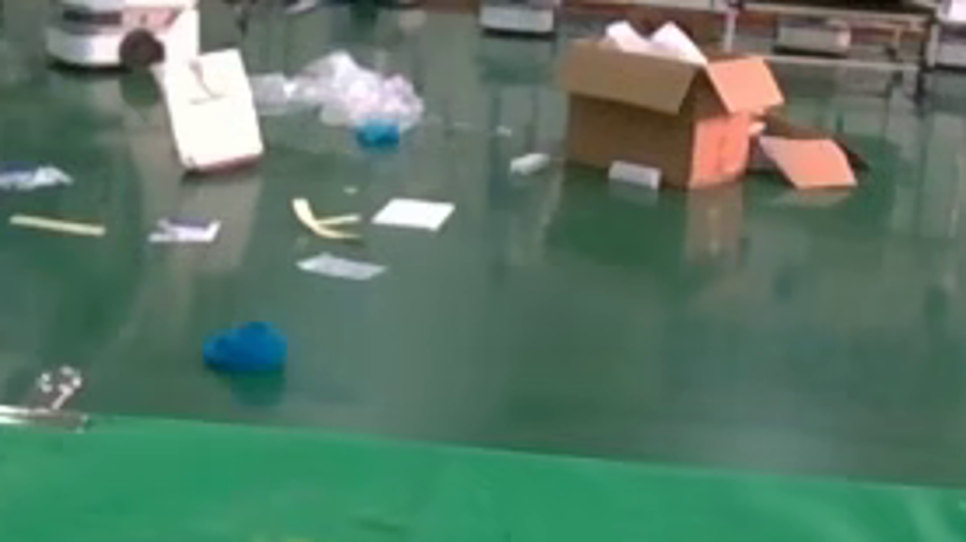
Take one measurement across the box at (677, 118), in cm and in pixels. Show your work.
Real size ≈ 60.4 cm
Opposite edges: (568, 109), (749, 125)
Size in the image = sqrt((749 - 568)^2 + (125 - 109)^2) = 182 px
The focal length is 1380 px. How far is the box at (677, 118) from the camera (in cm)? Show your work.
Distance from the camera = focal length * real size / size in the image = 1380 * 60.4 / 182 = 458.0 cm
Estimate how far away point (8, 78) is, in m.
4.994
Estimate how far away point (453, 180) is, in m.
4.315
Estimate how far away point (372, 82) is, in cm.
497.3
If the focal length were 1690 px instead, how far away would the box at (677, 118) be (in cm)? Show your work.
Distance from the camera = focal length * real size / size in the image = 1690 * 60.4 / 182 = 560.9 cm
